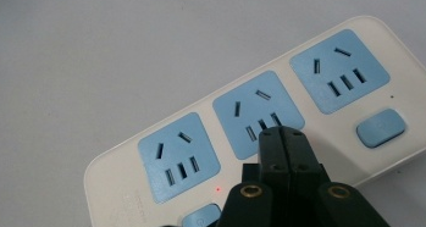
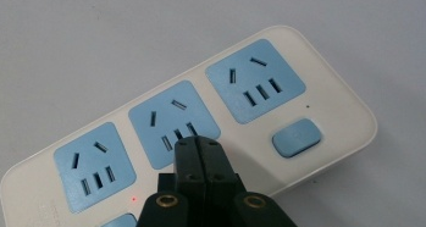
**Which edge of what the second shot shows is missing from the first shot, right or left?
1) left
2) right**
2)

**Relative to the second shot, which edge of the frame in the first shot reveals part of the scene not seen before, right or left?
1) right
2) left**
2)

